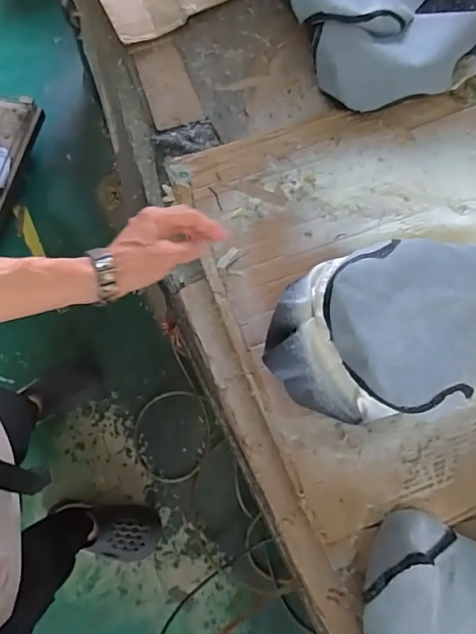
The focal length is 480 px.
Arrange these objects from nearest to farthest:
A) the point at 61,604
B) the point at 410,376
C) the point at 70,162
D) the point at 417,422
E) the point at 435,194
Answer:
1. the point at 410,376
2. the point at 417,422
3. the point at 435,194
4. the point at 61,604
5. the point at 70,162

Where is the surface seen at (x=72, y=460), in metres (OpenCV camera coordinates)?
(-0.452, 0.380, 1.324)

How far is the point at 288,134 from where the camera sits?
2.464ft

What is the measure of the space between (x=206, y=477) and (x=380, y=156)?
3.154ft

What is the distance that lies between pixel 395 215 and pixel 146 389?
0.904 meters

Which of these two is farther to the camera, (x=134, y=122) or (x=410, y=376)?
(x=134, y=122)

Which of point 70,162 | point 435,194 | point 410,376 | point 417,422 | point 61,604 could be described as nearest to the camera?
point 410,376

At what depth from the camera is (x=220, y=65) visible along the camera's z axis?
78.0cm

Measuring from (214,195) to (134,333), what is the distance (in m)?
0.786

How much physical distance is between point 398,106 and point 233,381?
0.512m

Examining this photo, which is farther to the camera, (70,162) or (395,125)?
(70,162)

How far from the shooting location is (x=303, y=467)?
63.8cm

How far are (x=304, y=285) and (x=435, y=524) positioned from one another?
321mm

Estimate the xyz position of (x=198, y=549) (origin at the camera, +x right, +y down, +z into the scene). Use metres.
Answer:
(-0.110, 0.590, 1.324)

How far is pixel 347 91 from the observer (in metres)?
0.745

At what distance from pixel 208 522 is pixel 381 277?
1.008 m

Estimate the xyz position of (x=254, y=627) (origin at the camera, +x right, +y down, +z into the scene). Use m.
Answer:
(0.031, 0.764, 1.315)

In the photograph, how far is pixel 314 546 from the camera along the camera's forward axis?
0.651 metres

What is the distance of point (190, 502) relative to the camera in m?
1.340

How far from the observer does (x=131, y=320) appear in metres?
1.418

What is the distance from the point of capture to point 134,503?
133.0cm

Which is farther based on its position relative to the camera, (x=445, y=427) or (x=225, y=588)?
(x=225, y=588)

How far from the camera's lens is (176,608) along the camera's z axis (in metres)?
1.282
